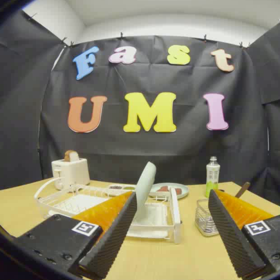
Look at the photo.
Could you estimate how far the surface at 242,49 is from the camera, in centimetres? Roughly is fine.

85 centimetres

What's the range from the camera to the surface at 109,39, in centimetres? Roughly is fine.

105 centimetres

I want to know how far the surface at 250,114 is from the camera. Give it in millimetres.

831 millimetres

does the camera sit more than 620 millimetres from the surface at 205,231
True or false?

false

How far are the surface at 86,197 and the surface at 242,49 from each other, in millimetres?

1748 millimetres

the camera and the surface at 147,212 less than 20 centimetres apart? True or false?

false

